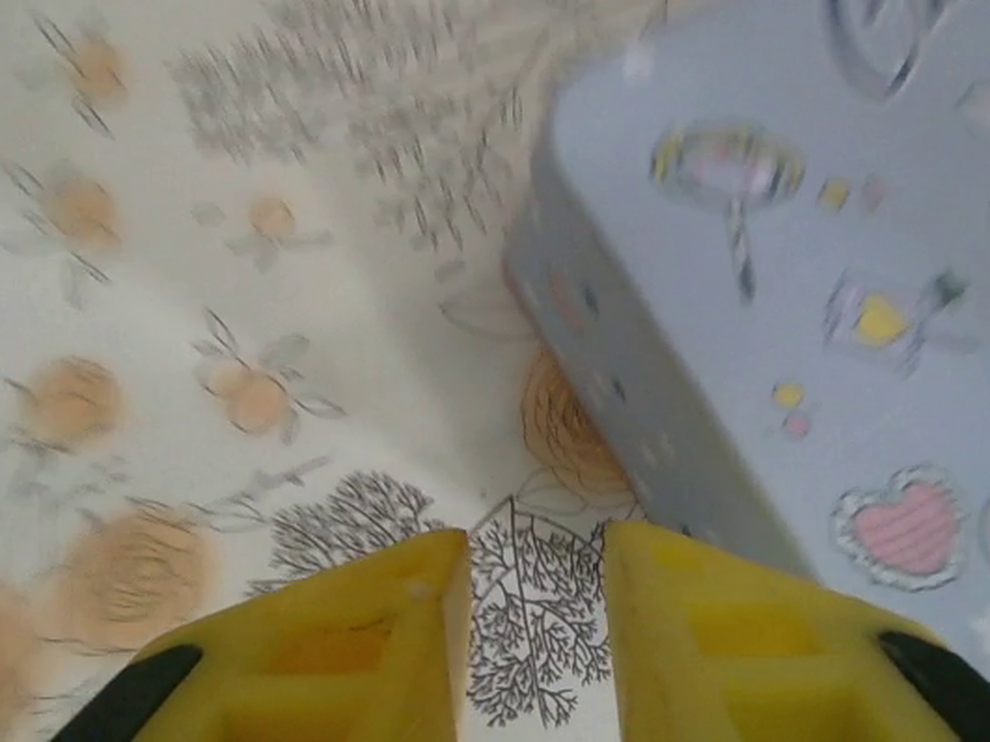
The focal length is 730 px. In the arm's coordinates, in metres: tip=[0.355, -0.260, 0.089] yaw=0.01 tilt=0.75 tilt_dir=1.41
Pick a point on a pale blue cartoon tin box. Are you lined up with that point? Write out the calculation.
Pale blue cartoon tin box: pixel (810, 258)
Going straight down, the gripper lands at: (488, 539)
Error right in the picture ≈ 0.039 m
Error up in the picture ≈ 0.041 m
Picture right, in the arm's axes = (cos(yaw), sin(yaw)) = (cos(0.01), sin(0.01)) = (1.000, 0.010)
Picture up, in the arm's axes = (-sin(yaw), cos(yaw)) = (-0.010, 1.000)
Move = error right * picture right + error up * picture up = 0.039 * (1.000, 0.010) + 0.041 * (-0.010, 1.000) = (0.039, 0.041) m
New position = tip + move = (0.355, -0.260) + (0.039, 0.041) = (0.394, -0.219) m
Distance to move = sqrt(0.039^2 + 0.041^2) = 0.057 m
Lined up (within 0.02 m)? 0.057 >= 0.02, so no
